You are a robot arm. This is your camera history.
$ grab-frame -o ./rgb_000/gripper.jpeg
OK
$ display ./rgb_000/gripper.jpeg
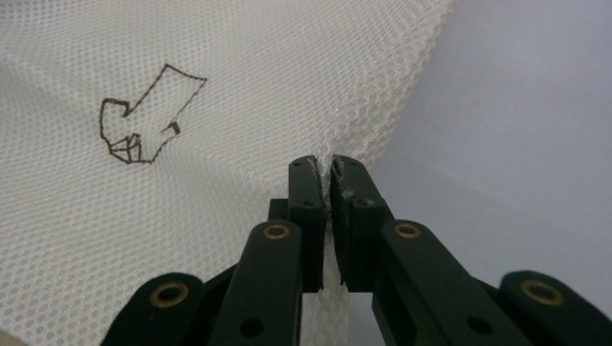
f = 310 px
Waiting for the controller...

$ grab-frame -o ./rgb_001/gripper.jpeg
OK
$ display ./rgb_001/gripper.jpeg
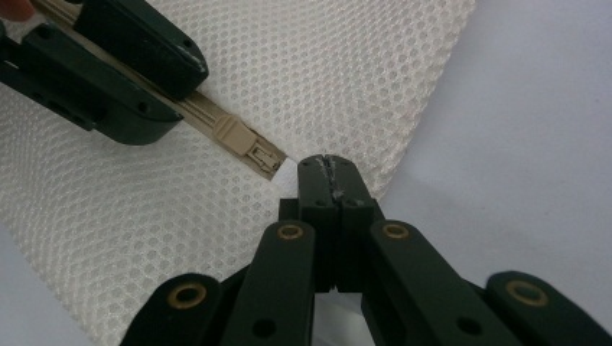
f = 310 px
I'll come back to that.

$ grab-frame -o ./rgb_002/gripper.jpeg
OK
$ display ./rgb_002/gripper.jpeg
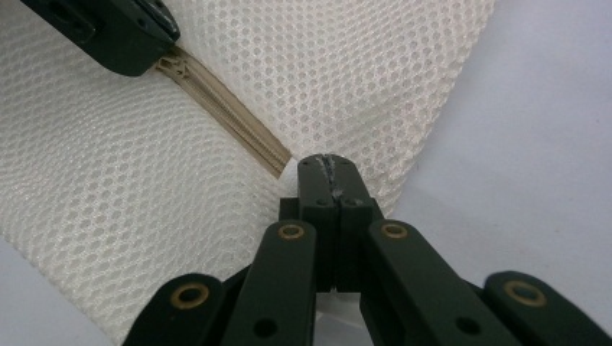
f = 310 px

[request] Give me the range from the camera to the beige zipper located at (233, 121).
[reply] 10.8cm
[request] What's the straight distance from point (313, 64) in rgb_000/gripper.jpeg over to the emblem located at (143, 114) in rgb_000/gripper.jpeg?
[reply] 10.2cm
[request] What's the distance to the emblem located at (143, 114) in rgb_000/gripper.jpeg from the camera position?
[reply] 18.0cm
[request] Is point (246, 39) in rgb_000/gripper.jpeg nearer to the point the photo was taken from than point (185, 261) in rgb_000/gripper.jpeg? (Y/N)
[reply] N
